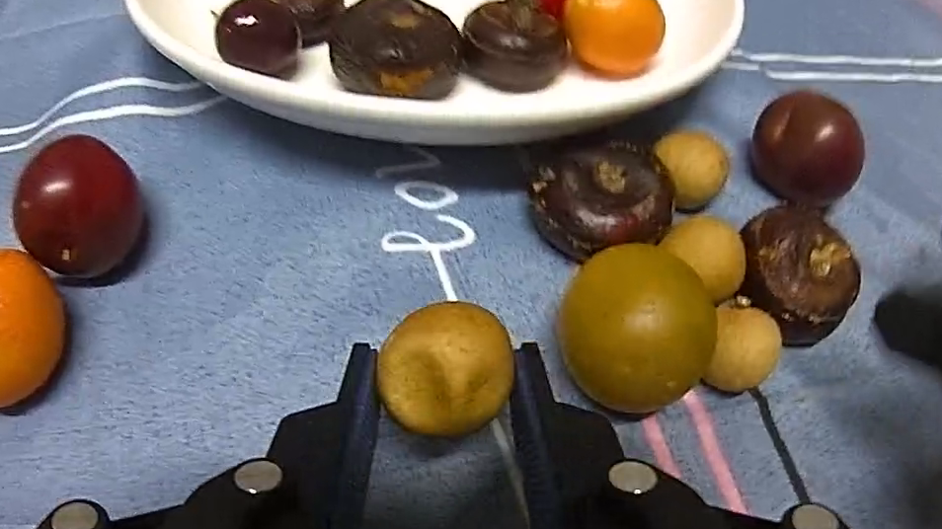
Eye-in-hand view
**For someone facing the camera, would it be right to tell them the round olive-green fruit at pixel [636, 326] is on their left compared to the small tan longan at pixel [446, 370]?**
yes

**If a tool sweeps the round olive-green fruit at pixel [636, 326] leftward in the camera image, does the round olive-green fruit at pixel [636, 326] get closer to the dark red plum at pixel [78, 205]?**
yes

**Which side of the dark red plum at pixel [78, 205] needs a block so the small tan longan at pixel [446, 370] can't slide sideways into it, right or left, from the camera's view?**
right

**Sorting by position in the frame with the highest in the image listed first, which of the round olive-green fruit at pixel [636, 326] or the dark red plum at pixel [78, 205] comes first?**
the dark red plum

